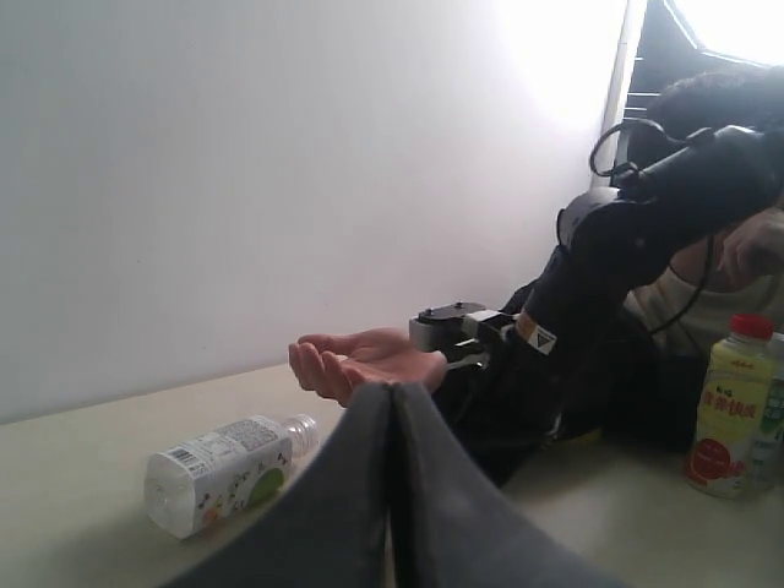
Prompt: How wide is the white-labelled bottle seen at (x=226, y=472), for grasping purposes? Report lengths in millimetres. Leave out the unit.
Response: 71

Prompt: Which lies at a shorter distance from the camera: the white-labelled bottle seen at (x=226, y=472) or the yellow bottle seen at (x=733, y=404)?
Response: white-labelled bottle

